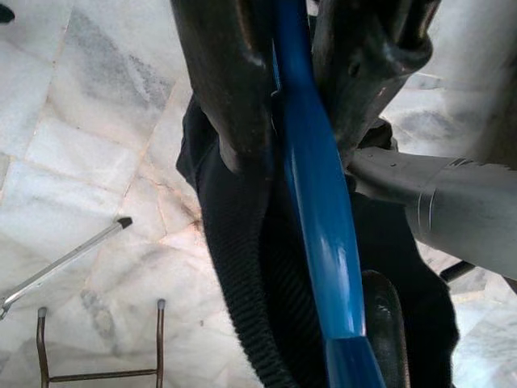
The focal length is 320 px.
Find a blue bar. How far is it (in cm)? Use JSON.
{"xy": [315, 202], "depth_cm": 6.4}
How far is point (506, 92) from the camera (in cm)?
88.4
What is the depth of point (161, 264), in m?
0.994
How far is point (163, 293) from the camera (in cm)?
105.8
